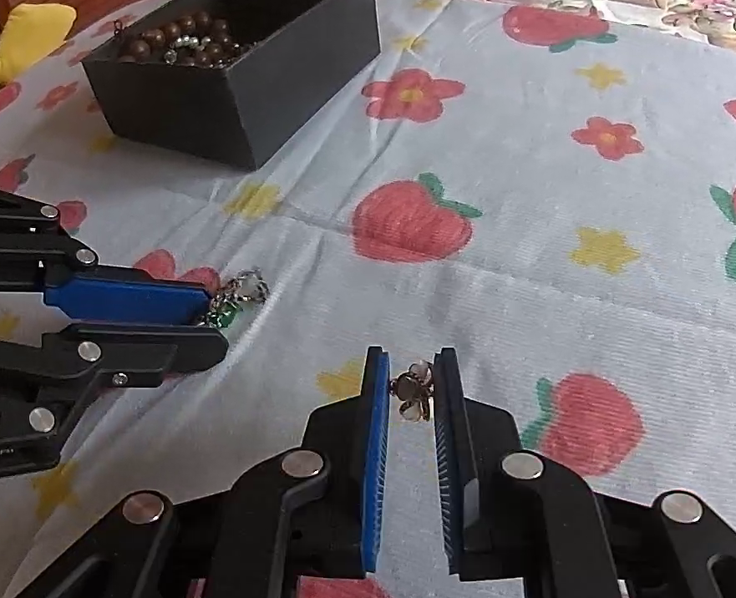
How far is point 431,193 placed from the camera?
21.3cm

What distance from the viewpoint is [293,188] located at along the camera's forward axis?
227 mm

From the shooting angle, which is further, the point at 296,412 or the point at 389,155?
the point at 389,155

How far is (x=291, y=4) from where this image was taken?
0.285 m

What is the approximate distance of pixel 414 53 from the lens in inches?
11.61

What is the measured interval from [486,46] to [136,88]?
0.700ft

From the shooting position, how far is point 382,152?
0.771ft

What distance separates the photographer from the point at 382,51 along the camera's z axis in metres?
0.303

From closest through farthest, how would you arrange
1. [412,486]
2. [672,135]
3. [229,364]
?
[412,486] < [229,364] < [672,135]

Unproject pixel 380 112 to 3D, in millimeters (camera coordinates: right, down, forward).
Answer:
(6, -97, 257)

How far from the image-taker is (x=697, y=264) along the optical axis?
0.557ft

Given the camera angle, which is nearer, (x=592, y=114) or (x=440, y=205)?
(x=440, y=205)

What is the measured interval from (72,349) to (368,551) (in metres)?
0.103

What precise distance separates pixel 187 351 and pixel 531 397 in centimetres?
10.9

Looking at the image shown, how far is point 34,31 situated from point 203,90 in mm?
658

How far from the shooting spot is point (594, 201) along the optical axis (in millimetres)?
197

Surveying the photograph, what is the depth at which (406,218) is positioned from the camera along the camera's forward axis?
206 millimetres

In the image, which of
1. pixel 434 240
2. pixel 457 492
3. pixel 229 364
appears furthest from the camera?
pixel 434 240

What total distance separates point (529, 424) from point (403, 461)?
0.126ft

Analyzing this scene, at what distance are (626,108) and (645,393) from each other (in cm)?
16.9

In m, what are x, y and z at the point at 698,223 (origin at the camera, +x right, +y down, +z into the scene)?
(0.138, -0.028, 0.182)

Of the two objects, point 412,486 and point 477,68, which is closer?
point 412,486

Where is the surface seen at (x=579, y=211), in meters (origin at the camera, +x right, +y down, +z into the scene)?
(0.086, -0.034, 0.195)
